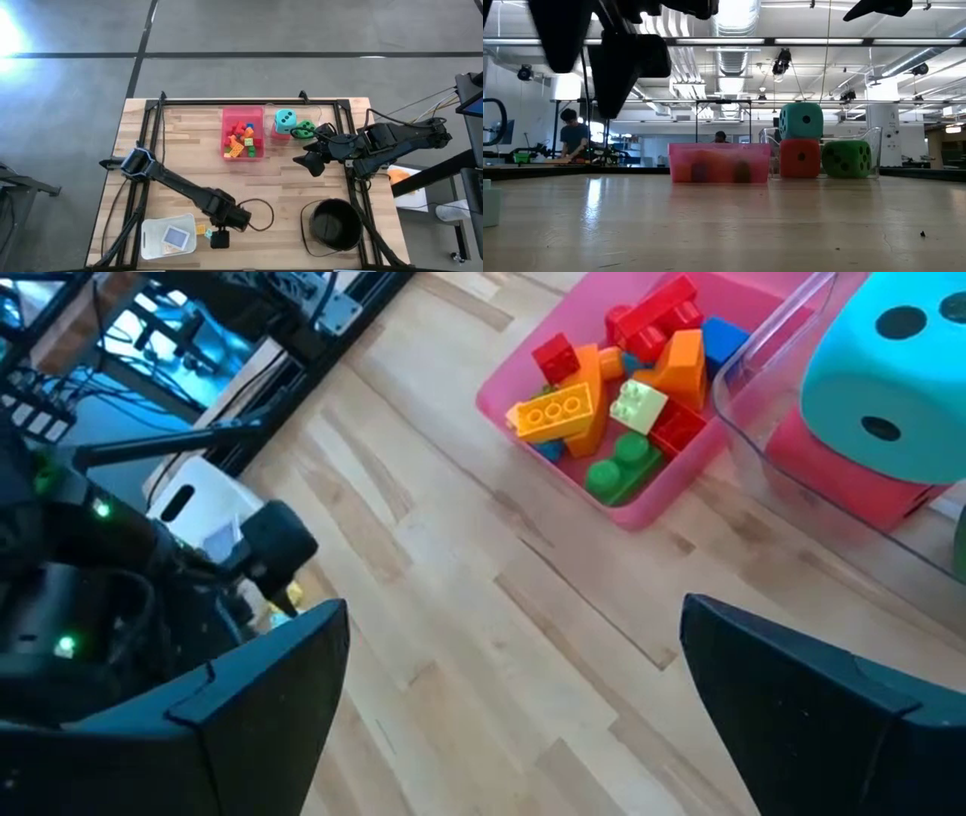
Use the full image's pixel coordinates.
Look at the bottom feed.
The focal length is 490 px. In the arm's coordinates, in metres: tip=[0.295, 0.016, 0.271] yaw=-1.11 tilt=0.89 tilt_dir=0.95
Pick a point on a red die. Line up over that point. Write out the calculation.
Red die: at (853, 469)
Where the gripper would land: (701, 710)
Offset right in the image ~ 0.107 m
Offset up in the image ~ 0.117 m
Image right, in the arm's axes = (cos(yaw), sin(yaw)) = (cos(-1.11), sin(-1.11)) = (0.445, -0.896)
Image up, in the arm's axes = (-sin(yaw), cos(yaw)) = (0.896, 0.445)
Move = offset right * image right + offset up * image up = 0.107 * (0.445, -0.896) + 0.117 * (0.896, 0.445) = (0.152, -0.044) m
New position = tip + move = (0.295, 0.016) + (0.152, -0.044) = (0.447, -0.028) m
Length of the move = sqrt(0.152**2 + (-0.044)**2) = 0.158 m
Lined up already (within 0.02 m)? 0.158 >= 0.02, so no
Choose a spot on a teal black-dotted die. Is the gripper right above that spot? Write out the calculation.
Teal black-dotted die: at (891, 377)
Where the gripper would land: (701, 710)
Offset right in the image ~ 0.114 m
Offset up in the image ~ 0.120 m
Image right, in the arm's axes = (cos(yaw), sin(yaw)) = (cos(-1.11), sin(-1.11)) = (0.445, -0.896)
Image up, in the arm's axes = (-sin(yaw), cos(yaw)) = (0.896, 0.445)
Move = offset right * image right + offset up * image up = 0.114 * (0.445, -0.896) + 0.120 * (0.896, 0.445) = (0.158, -0.049) m
New position = tip + move = (0.295, 0.016) + (0.158, -0.049) = (0.453, -0.033) m
Length of the move = sqrt(0.158**2 + (-0.049)**2) = 0.165 m
Lined up (within 0.02 m)? 0.165 >= 0.02, so no
